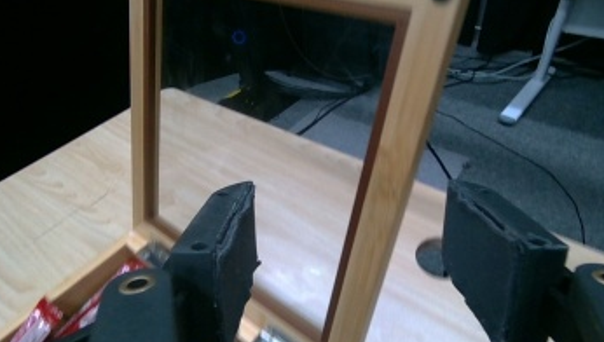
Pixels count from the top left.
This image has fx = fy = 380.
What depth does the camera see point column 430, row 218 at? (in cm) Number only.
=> 40.4
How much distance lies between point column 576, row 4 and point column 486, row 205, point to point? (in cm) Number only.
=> 187.7
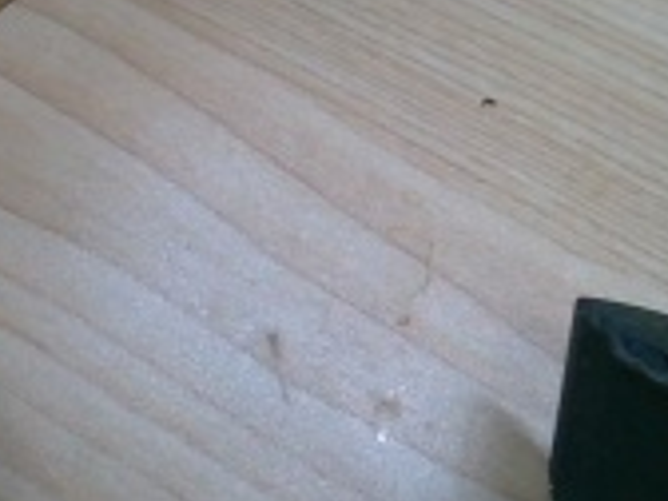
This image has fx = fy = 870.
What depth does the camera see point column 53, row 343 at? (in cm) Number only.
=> 10.4
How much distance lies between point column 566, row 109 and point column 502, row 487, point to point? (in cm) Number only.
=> 6.1
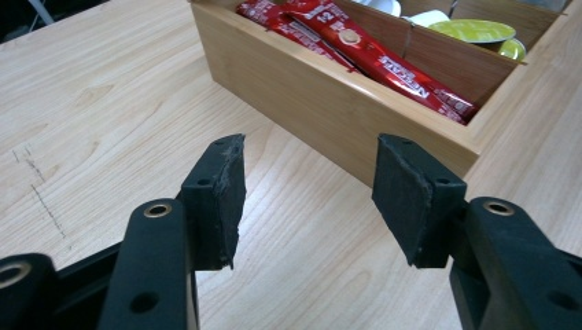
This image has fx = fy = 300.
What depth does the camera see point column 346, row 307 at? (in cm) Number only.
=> 16.5
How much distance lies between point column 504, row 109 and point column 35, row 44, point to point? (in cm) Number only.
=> 46.8
